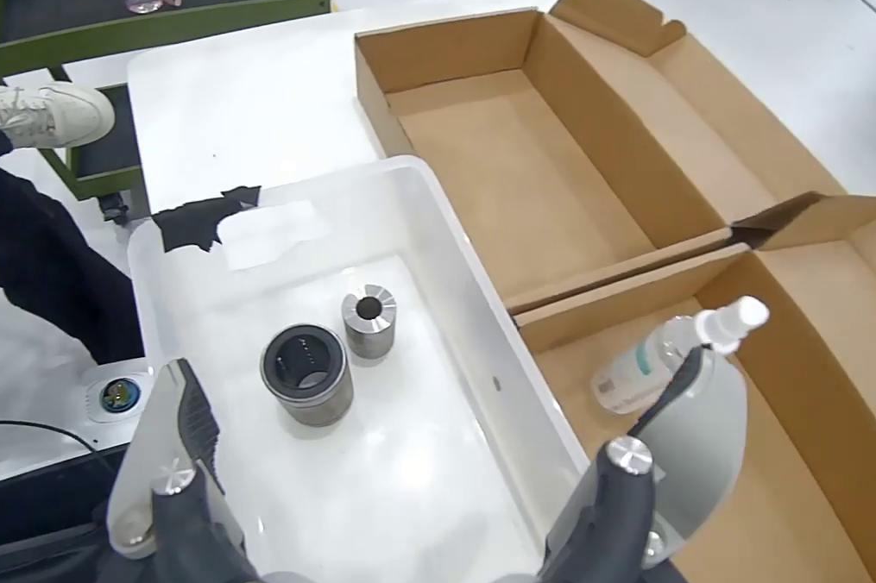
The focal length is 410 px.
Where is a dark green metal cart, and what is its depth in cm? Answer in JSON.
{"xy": [52, 13], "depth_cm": 75.5}
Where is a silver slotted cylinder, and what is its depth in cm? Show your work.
Pixel: (367, 310)
Edge pixels: (369, 285), (369, 358)
Size in the image = 358 - 285 = 73 px
True size ≈ 5.6 cm
Depth = focal length × true size / size in the image = 410 × 5.6 / 73 = 31.5 cm
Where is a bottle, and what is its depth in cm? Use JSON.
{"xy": [639, 373], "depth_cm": 26.0}
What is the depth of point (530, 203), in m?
0.394
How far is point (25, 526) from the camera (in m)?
0.534
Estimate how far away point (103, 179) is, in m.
0.947
